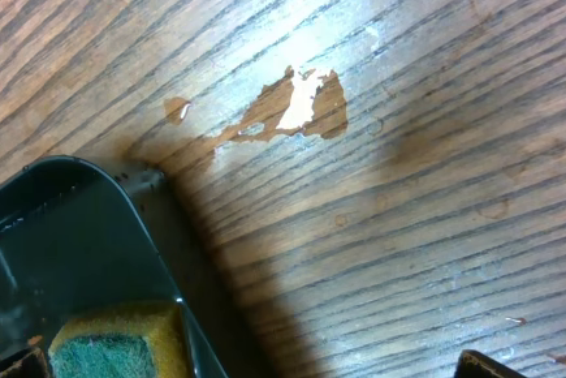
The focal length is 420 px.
If air were blown at the sponge from the outside inward toward the photo's middle, which way would the sponge be pushed, left or right?

right

Coming at the sponge from the side nearest the gripper: is that from the right or left in the image?

right

